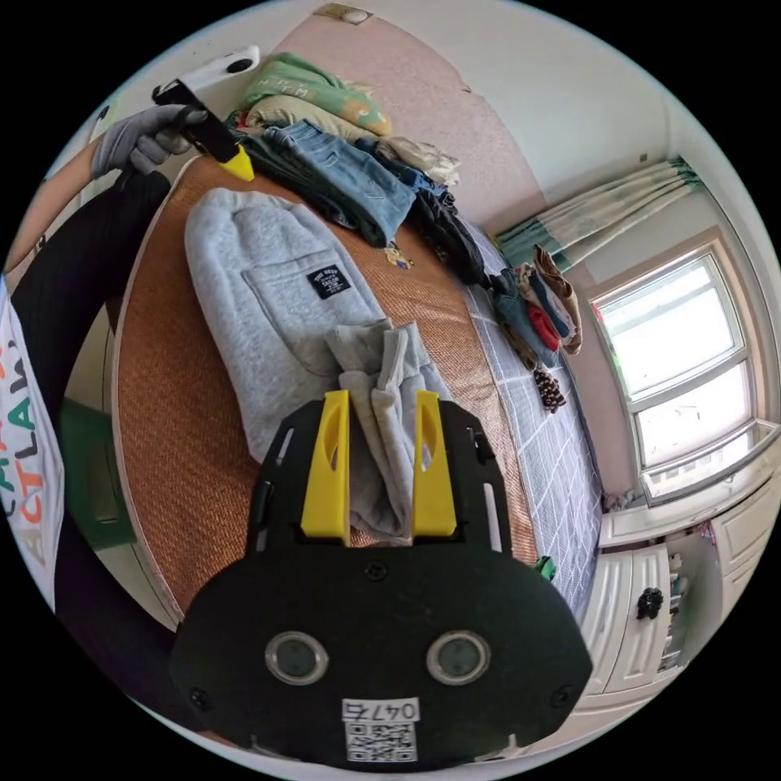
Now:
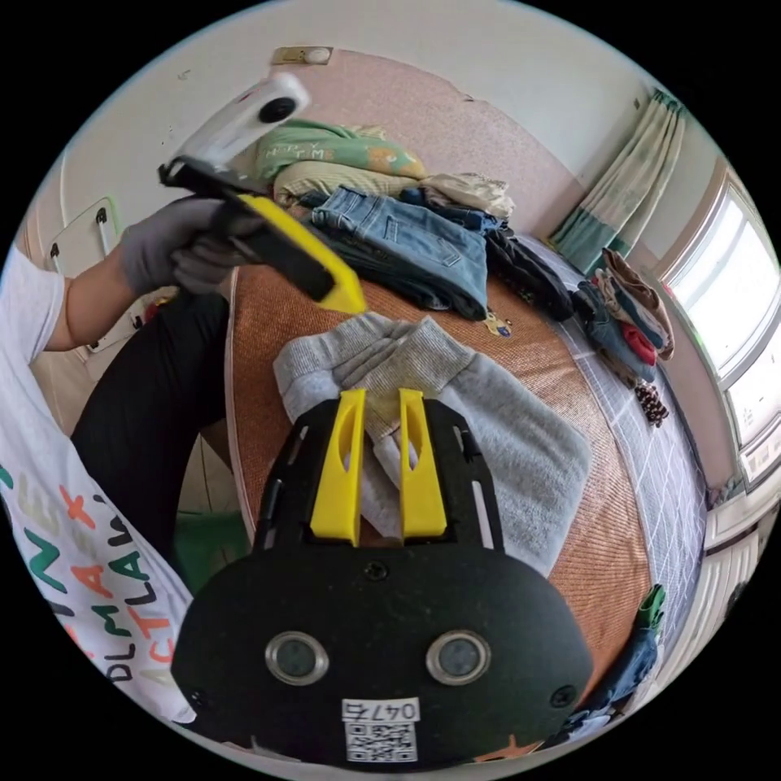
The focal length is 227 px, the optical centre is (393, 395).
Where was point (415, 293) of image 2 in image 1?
[325, 206]
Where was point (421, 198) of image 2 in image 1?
[370, 148]
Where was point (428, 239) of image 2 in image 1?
[359, 176]
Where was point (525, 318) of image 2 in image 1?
[431, 267]
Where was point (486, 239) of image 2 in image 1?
[416, 195]
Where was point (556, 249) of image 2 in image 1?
[498, 245]
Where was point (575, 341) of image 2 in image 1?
[478, 305]
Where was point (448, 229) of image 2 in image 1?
[382, 175]
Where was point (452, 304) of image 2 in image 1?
[358, 227]
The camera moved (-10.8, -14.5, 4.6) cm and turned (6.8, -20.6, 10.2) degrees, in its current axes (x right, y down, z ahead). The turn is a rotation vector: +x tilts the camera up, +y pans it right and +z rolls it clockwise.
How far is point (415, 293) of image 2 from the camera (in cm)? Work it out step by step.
In image 1: (325, 206)
Lens distortion: too large to triangulate
Depth by eye ≈ 44.6 cm
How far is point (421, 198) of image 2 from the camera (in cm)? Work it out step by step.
In image 1: (370, 148)
Lens distortion: too large to triangulate
Depth by eye ≈ 57.8 cm
